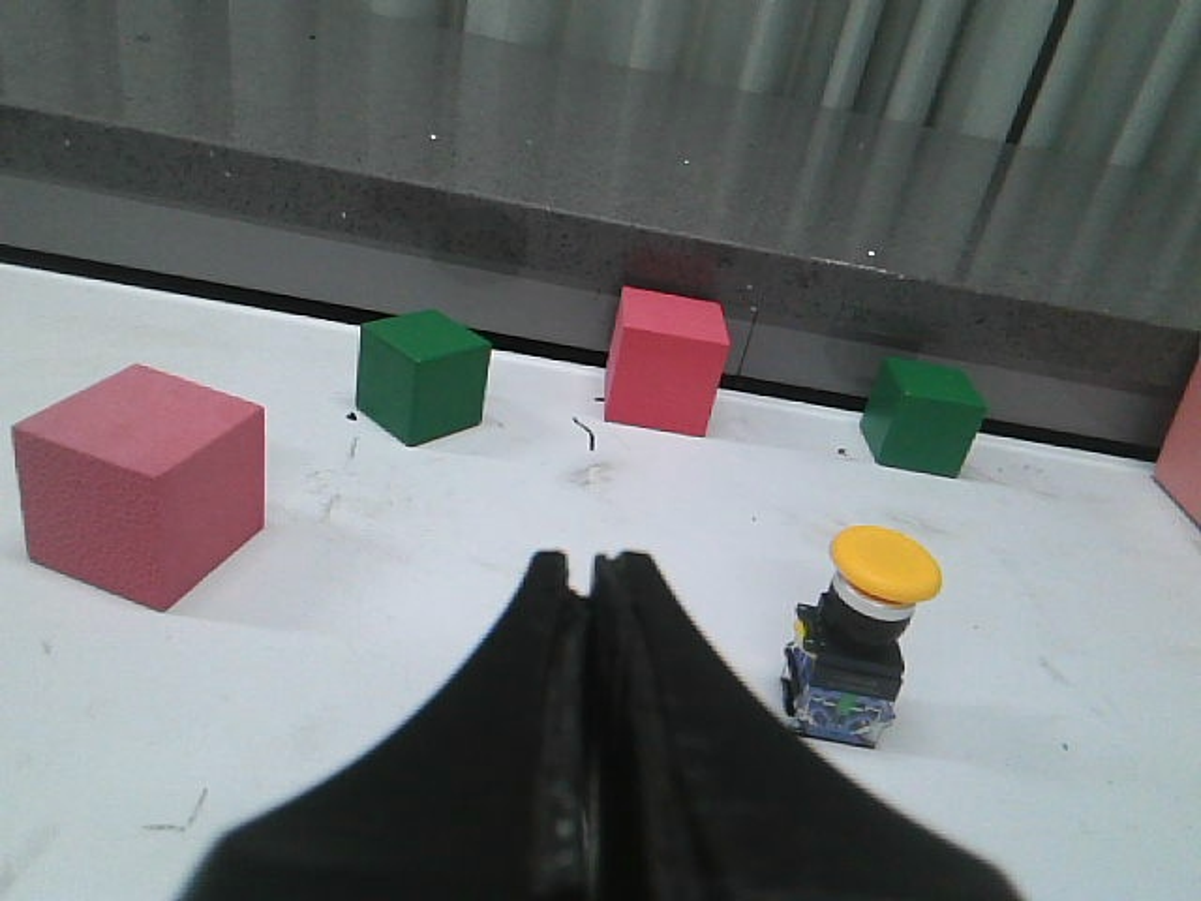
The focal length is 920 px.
Is the measured width of the pink cube at 139,470 above 40 millimetres? Return a boolean.

True

Can you tell me if the green cube at 423,365 is right or left of the pink cube at 139,470 in this shot?

right

Quick one: the green cube at 423,365 wider than 100 millimetres? Return a boolean.

False

